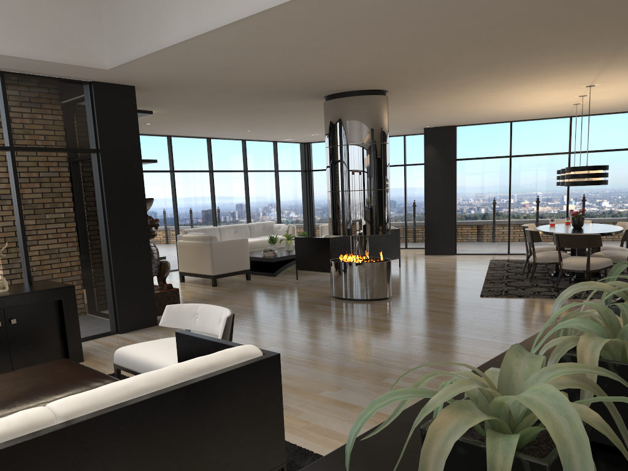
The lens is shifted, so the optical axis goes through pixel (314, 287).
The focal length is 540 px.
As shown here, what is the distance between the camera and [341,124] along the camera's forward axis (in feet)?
23.1

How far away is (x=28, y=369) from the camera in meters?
3.38

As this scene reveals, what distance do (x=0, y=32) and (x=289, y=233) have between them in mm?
8214

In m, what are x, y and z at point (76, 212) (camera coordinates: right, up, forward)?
(-2.52, 0.80, 5.76)

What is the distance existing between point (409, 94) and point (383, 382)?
182 inches

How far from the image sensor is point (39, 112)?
5.40 metres

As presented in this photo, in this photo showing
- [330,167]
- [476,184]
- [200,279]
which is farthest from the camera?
[476,184]

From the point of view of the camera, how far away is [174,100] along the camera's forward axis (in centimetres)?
704

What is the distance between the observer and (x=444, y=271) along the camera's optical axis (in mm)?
9640

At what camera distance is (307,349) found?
205 inches

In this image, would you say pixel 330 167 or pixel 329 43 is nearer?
pixel 329 43

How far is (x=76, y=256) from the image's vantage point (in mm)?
5800

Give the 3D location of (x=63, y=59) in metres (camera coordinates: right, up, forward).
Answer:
(-2.27, 2.06, 4.90)

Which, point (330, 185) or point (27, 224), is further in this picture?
point (330, 185)

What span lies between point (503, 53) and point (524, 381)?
5388 mm

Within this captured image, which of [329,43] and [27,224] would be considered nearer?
[329,43]

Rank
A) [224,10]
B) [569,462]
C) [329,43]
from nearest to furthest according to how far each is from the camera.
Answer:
1. [569,462]
2. [224,10]
3. [329,43]

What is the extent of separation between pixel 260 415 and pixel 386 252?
304 inches

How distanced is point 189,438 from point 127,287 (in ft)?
14.1

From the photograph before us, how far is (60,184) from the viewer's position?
561 centimetres

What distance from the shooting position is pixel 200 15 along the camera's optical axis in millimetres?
4171

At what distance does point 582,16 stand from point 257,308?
4.77 metres

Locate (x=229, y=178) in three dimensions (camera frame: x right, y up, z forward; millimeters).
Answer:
(-1896, 2443, 12175)
